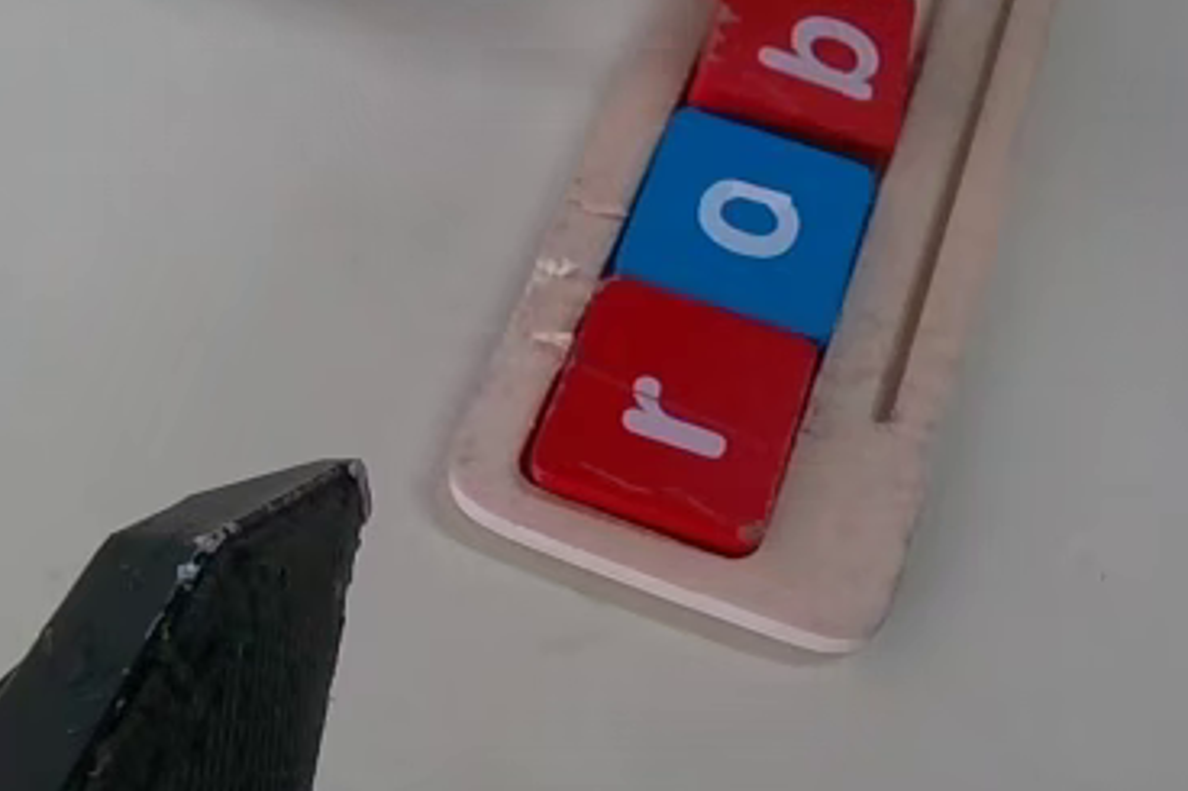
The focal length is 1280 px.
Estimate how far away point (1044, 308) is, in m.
0.18
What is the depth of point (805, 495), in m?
0.16
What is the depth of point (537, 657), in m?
0.15
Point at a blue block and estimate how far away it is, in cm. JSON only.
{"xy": [747, 217], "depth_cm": 17.1}
